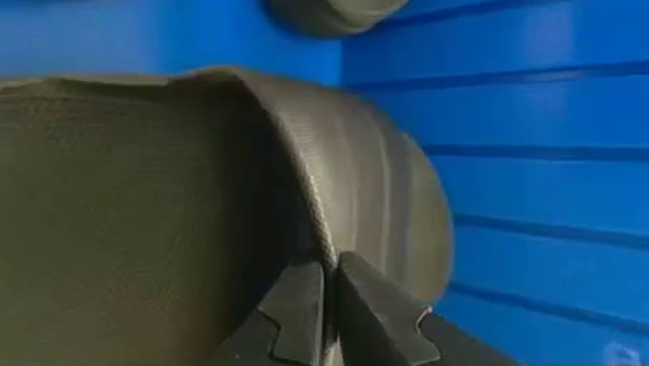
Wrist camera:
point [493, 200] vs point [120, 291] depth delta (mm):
66
